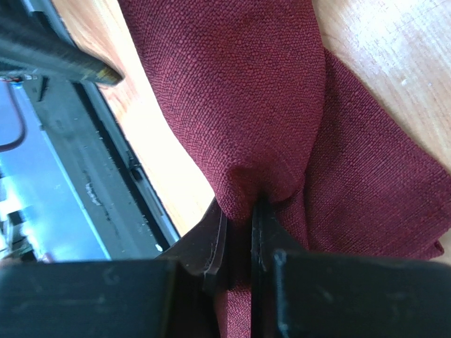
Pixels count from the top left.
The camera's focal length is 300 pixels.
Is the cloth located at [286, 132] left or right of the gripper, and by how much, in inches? Right: 0.7 inches.
